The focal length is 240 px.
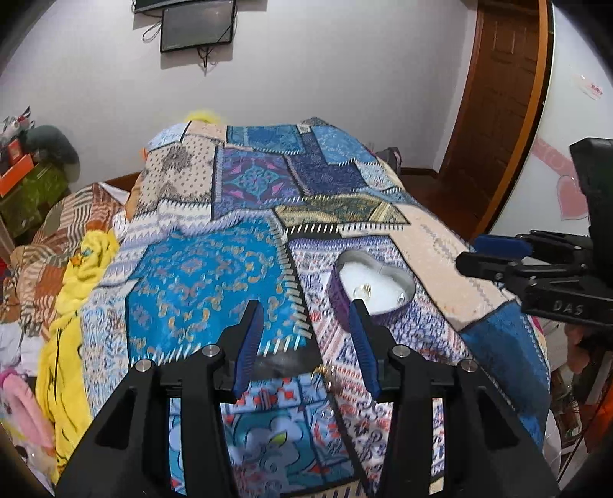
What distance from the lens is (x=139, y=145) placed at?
1071 millimetres

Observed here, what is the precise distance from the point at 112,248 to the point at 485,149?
7.422 ft

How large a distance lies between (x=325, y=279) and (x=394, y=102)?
174.1 centimetres

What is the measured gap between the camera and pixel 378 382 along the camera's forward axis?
0.214 ft

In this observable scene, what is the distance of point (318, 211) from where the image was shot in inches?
15.49

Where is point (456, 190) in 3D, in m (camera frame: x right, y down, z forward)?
(1.350, -0.507, 1.787)

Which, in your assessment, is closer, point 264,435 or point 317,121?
point 264,435

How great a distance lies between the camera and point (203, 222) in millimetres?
426

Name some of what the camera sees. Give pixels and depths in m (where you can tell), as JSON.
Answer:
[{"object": "wooden door", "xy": [498, 115]}, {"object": "box", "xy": [373, 283], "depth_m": 0.264}, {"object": "screen", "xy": [197, 25]}]

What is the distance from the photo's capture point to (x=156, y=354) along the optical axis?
188mm

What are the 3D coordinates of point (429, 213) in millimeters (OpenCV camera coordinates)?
(274, -74, 473)

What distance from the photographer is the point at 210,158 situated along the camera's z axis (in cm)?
54.6

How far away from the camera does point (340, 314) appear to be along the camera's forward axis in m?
0.23

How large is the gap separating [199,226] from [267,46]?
1.23 meters

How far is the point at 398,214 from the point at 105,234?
68.6 centimetres

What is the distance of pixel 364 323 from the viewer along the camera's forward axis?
9.6cm

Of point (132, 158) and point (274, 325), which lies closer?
point (274, 325)

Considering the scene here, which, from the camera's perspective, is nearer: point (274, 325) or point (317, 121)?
point (274, 325)
